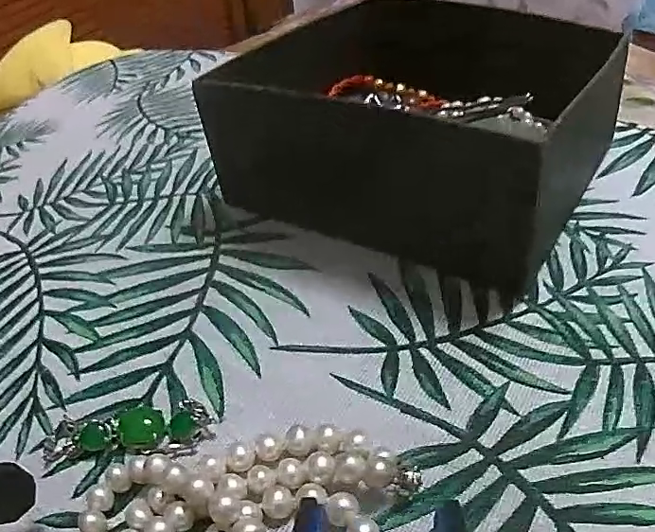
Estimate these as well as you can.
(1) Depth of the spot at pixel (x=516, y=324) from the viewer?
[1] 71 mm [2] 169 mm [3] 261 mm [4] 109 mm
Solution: 2
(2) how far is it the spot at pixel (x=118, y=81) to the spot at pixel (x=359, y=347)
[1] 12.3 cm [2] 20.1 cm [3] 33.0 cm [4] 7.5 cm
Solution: 3
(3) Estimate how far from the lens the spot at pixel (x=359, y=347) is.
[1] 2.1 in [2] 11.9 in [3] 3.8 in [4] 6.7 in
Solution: 4
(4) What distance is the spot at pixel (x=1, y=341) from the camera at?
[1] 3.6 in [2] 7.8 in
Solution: 2
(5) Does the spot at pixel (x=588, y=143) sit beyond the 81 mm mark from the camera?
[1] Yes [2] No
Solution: 1
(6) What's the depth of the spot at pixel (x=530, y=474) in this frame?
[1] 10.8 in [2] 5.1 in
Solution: 2
